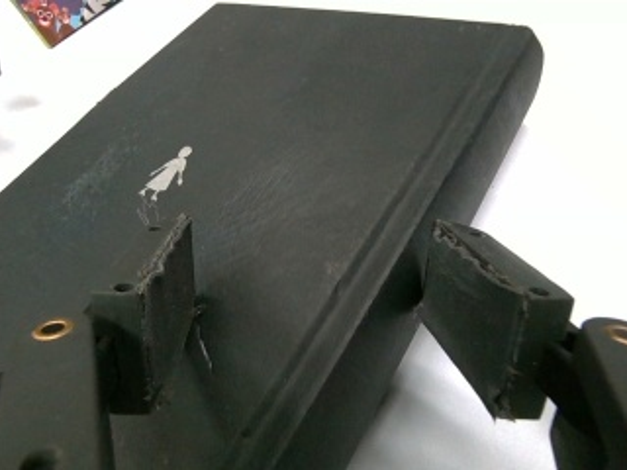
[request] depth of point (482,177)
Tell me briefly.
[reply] Maybe 13.7 centimetres.
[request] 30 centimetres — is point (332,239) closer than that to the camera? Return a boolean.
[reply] True
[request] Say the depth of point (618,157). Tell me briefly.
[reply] The depth is 15.8 centimetres.
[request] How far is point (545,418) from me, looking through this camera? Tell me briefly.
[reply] 11.1 centimetres, roughly.
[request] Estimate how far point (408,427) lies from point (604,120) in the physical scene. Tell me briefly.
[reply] It's about 13.6 centimetres.
